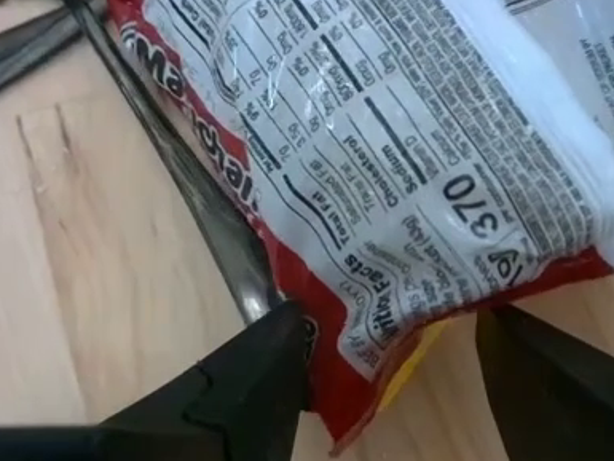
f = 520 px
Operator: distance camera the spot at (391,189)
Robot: roughly 3.5 inches
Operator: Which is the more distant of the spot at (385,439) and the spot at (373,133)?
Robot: the spot at (385,439)
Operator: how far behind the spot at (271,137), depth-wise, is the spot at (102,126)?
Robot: roughly 1.6 inches
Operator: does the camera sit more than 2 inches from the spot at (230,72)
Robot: yep
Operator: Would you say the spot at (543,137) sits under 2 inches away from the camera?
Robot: nope
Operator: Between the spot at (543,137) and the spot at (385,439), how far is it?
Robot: roughly 2.9 inches
